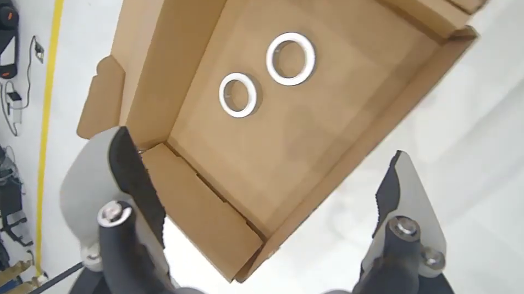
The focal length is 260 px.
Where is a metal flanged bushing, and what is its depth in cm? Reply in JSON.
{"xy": [288, 38], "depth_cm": 24.7}
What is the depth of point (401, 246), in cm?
7.7
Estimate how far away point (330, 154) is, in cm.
26.8
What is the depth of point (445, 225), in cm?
23.5
